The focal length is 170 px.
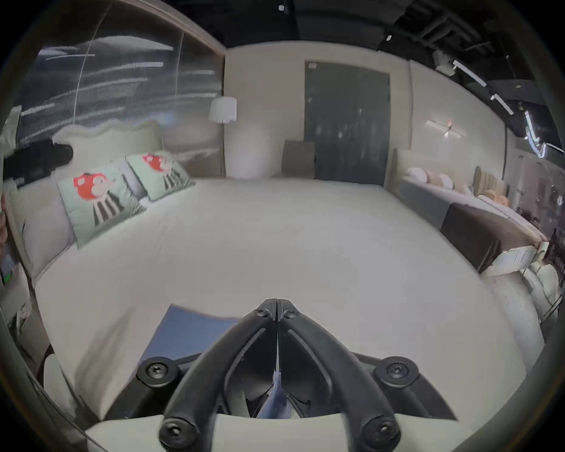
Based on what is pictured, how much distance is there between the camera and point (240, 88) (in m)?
2.204

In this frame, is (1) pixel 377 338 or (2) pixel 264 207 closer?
(1) pixel 377 338

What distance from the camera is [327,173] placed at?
8.851ft

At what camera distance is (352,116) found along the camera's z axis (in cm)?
222.5

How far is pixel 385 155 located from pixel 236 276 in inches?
119.68

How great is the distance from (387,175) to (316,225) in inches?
107.60

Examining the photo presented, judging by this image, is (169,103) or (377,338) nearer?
(377,338)

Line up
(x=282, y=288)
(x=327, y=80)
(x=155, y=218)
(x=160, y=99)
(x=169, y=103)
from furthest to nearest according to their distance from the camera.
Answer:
(x=327, y=80)
(x=169, y=103)
(x=160, y=99)
(x=155, y=218)
(x=282, y=288)

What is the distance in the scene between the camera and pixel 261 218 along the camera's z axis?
624 mm

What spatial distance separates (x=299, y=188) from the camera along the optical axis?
1.035m

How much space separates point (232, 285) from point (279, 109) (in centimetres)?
280.1

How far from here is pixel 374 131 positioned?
226.5cm

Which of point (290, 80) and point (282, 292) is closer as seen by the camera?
point (282, 292)

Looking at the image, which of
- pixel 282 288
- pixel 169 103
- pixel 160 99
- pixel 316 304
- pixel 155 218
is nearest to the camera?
pixel 316 304

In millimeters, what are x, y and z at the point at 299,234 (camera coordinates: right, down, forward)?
(51, 27, 518)

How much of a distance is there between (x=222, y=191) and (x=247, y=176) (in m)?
1.988

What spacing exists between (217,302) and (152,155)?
1.163m

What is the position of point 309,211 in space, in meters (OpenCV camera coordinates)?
(0.110, -0.061, 0.696)

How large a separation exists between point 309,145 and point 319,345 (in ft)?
6.597

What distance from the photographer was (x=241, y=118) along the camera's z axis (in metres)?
2.418

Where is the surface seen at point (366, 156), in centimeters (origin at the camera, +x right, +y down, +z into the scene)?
(139.9, -115.1, 247.4)

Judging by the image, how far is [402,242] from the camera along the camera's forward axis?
1.574ft

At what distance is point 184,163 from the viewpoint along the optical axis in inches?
70.46
